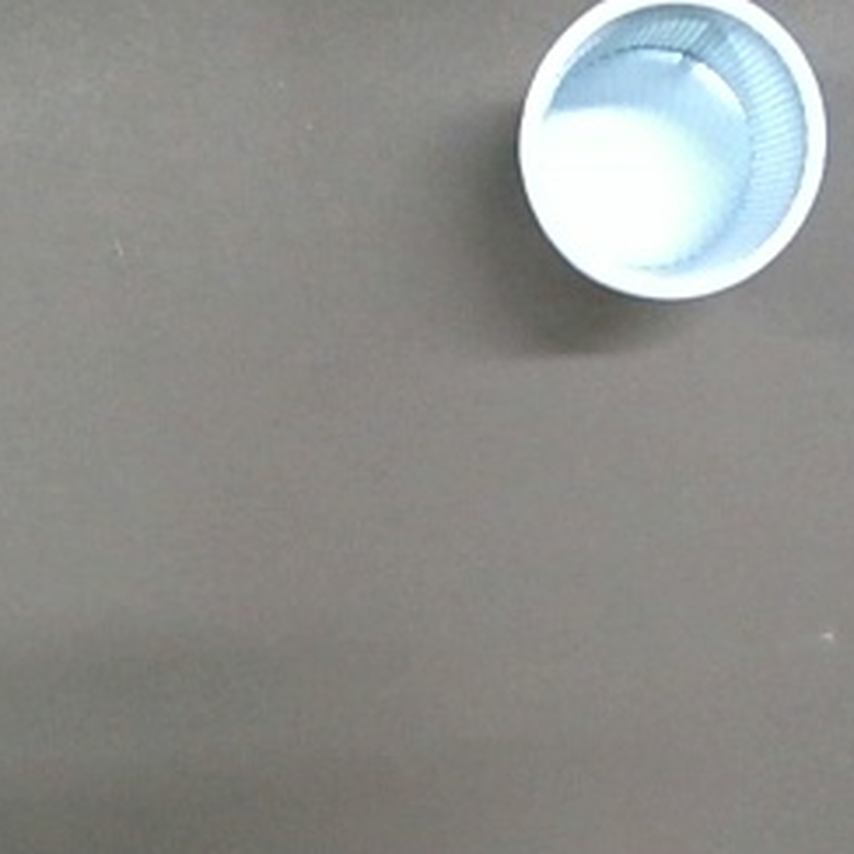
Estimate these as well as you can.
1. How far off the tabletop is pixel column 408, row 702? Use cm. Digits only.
0.0
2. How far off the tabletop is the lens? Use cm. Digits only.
51.3
